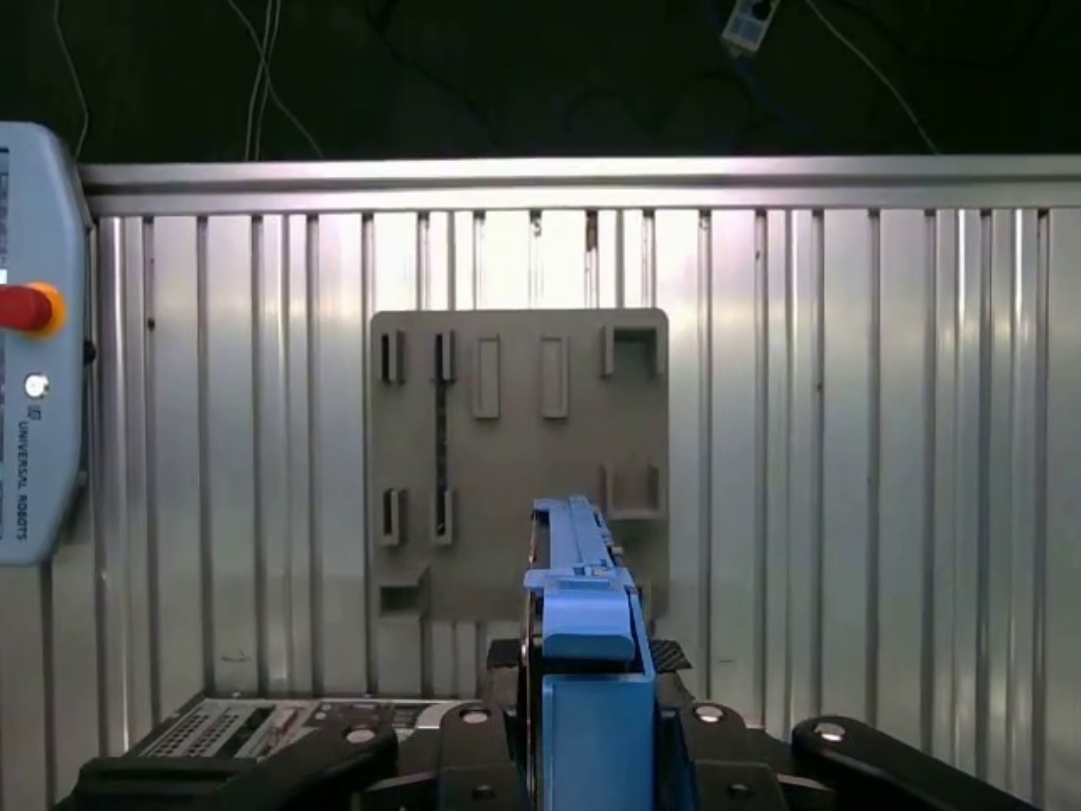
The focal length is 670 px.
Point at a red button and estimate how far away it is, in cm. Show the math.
Location: (31, 320)
Edge pixels: (26, 288), (26, 332)
Apparent size = 332 − 288 = 44 px
Real size ≈ 2.8 cm
Distance = focal length × real size / apparent size = 670 × 2.8 / 44 = 42.6 cm
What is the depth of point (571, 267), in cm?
47.7
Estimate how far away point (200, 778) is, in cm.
34.6
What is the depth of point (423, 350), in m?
0.470
